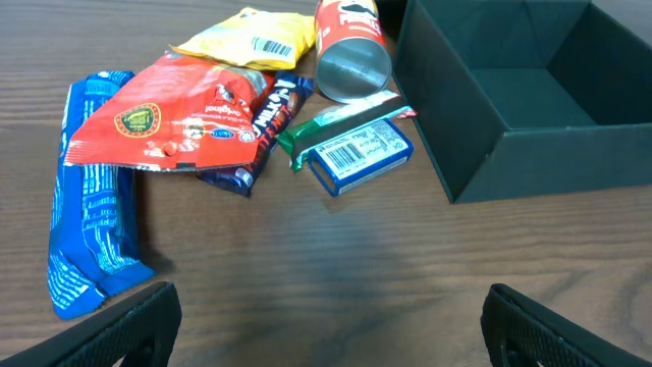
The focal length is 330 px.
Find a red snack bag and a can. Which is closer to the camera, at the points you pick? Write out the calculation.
Red snack bag: pixel (173, 123), depth ≈ 21.5 cm
Can: pixel (354, 60), depth ≈ 28.5 cm
Comparison: 21.5 < 28.5
Answer: red snack bag
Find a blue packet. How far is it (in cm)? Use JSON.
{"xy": [96, 268], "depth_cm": 17.7}
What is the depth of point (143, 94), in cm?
23.3
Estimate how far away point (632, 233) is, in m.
0.259
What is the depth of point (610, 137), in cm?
21.5
